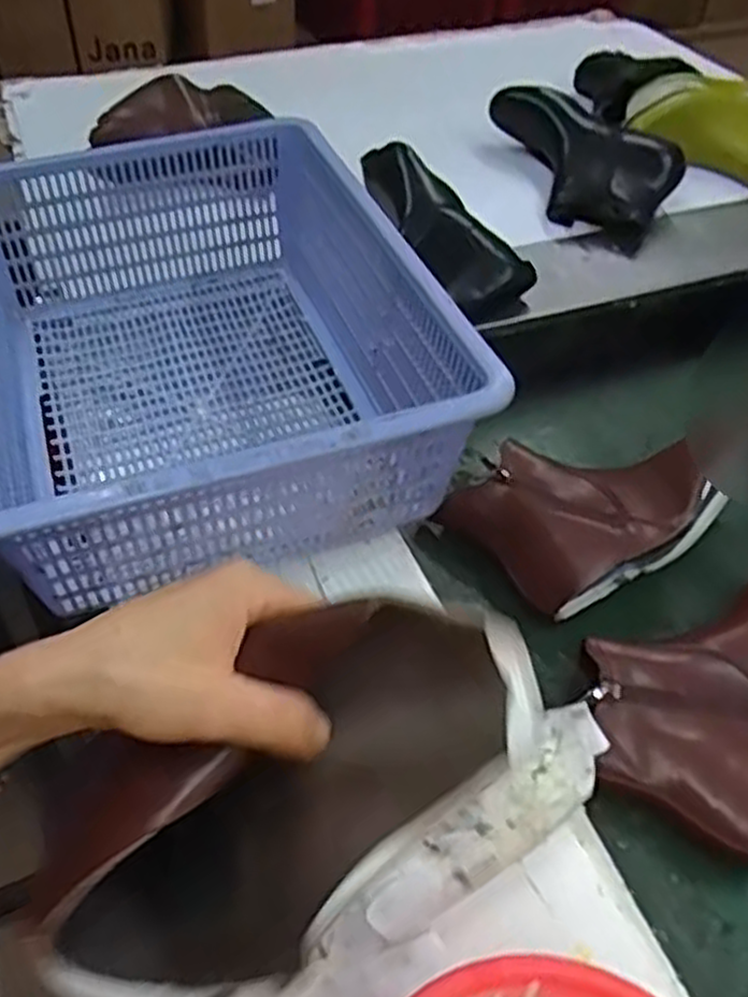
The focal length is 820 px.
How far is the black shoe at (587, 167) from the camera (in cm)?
103.7
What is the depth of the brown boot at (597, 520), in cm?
68.8
